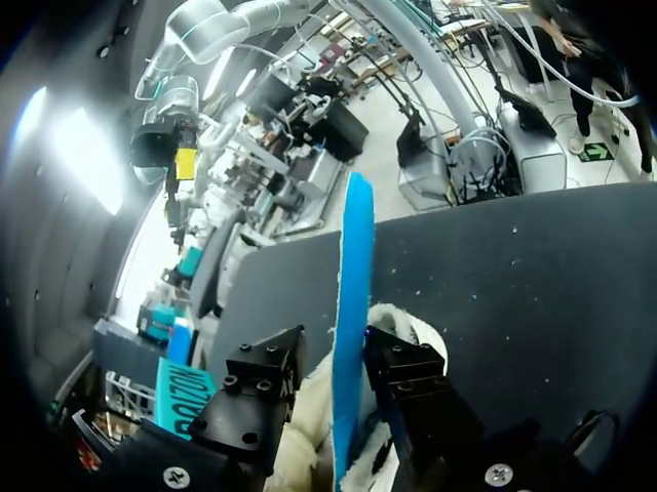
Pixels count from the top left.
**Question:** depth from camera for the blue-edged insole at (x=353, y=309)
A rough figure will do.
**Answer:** roughly 4 inches

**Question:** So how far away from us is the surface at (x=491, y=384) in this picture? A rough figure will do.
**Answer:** roughly 4 inches

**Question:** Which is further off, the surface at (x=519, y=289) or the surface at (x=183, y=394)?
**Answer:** the surface at (x=183, y=394)

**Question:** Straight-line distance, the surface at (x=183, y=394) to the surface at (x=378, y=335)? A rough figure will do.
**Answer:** roughly 18 inches

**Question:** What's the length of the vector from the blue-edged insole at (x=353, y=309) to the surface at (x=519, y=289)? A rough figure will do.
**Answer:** roughly 5 inches

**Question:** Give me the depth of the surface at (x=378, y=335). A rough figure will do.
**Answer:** roughly 4 inches

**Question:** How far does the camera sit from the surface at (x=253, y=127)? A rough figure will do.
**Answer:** roughly 80 inches

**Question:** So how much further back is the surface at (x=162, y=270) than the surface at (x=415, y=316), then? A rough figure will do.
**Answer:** roughly 140 inches

